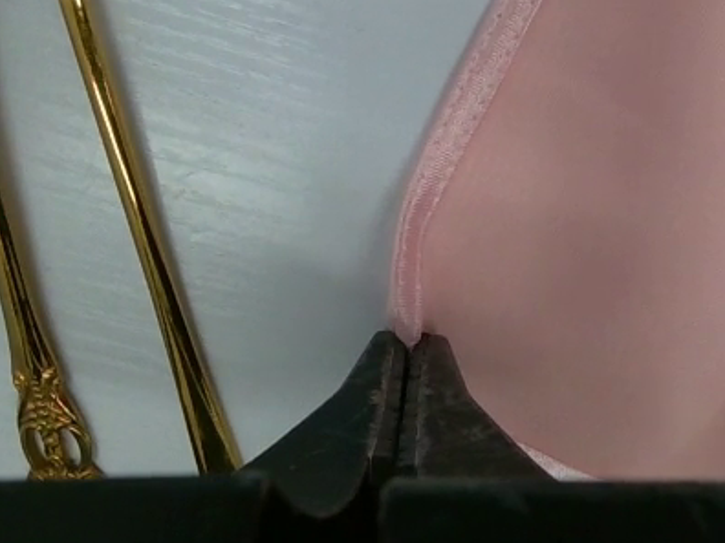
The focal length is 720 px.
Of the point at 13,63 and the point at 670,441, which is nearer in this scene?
the point at 13,63

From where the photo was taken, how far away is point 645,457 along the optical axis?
15.9 cm

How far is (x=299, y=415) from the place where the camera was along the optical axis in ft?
0.53

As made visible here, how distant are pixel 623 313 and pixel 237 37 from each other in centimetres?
9.3

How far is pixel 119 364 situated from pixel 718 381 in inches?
5.11

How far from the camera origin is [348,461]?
3.27 inches

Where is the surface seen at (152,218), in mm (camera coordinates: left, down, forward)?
(41, -10, 146)

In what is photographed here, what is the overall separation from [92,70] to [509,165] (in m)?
0.08

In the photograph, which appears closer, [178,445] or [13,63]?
[13,63]

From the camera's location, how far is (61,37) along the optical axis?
0.438ft

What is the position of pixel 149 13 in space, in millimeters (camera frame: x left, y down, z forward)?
(37, -46, 131)

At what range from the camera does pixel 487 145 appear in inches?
5.32

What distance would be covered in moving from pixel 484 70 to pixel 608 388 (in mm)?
74

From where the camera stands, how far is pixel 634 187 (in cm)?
13.5

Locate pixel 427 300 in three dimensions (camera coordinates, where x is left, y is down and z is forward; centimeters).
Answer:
(-1.4, 0.6, 14.8)

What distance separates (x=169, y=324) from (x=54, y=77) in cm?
5.2

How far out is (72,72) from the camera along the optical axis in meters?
0.14

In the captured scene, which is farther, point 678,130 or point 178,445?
point 178,445

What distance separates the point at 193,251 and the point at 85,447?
5.5cm

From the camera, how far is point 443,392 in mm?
107

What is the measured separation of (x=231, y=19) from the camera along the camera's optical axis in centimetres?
13.0
